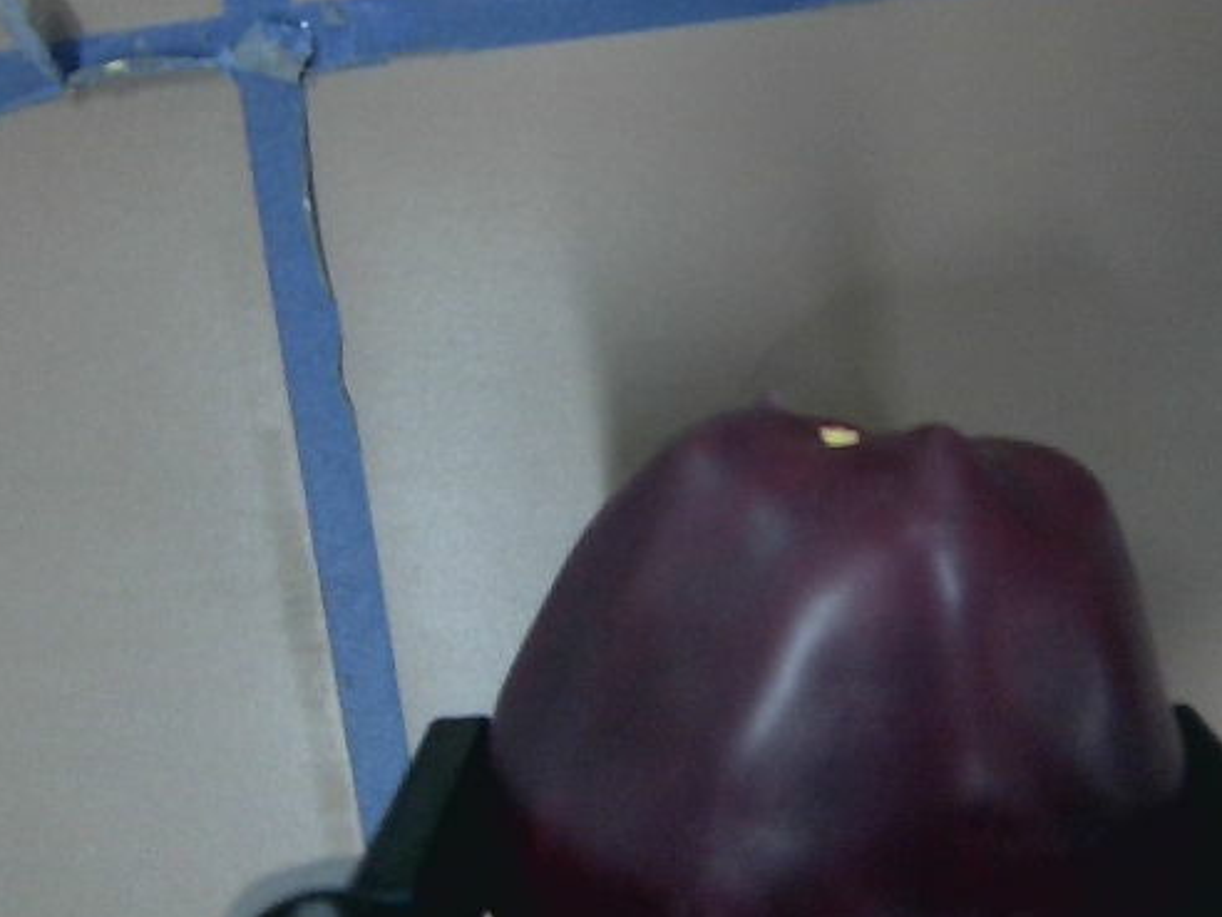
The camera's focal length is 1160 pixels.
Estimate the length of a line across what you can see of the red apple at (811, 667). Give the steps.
Physical size ~ 8.5 cm
Edge pixels: (515, 667), (1156, 667)
Apparent size = 1156 - 515 = 641 px
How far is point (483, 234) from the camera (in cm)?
16.8
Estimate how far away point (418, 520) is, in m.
0.177
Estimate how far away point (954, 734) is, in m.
0.137
